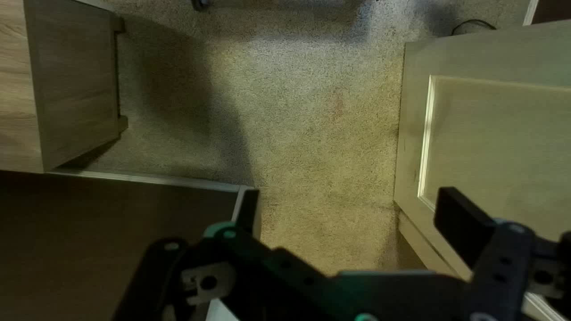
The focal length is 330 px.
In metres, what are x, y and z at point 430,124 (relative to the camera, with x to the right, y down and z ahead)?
(0.436, -0.118, 1.003)

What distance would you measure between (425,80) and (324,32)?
382mm

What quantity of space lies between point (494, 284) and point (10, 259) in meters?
0.956

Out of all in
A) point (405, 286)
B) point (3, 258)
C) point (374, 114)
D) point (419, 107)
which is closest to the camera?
point (405, 286)

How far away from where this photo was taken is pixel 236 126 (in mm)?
1228

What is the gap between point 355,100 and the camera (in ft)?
3.984

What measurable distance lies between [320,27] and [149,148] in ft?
2.512

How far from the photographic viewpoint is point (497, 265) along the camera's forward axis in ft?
0.294

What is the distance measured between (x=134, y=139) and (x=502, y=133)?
1.156 m

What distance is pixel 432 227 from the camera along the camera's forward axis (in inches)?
41.50

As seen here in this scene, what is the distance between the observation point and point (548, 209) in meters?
0.590

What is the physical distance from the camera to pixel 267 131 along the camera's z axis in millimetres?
1239

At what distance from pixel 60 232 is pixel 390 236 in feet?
3.886

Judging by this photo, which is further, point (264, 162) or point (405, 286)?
point (264, 162)

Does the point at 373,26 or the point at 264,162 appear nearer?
the point at 373,26

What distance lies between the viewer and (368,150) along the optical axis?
1.281 metres

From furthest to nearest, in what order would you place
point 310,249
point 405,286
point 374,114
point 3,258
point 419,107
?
point 310,249, point 374,114, point 419,107, point 3,258, point 405,286

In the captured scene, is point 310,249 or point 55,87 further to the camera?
point 310,249

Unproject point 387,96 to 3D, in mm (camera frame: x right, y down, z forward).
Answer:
(372, -246, 1218)

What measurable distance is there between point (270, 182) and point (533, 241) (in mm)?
1204

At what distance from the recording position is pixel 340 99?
3.972 ft

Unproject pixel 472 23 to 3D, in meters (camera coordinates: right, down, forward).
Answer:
(0.648, -0.491, 1.151)

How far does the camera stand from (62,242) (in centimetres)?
80.9
